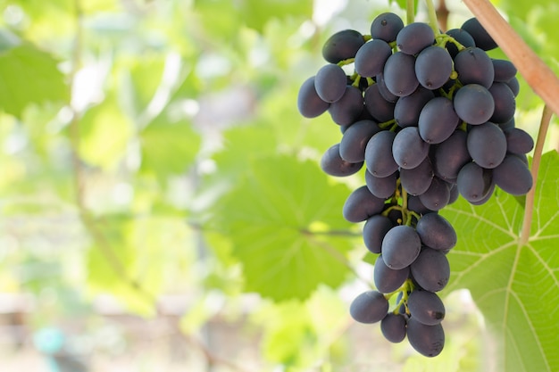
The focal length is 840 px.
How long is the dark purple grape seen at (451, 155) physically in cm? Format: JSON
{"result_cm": 2.8}

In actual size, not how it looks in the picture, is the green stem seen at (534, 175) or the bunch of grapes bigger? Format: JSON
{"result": "bunch of grapes"}

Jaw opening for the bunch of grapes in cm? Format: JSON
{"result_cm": 11.1}

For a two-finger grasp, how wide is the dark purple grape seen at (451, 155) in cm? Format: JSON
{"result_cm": 1.8}

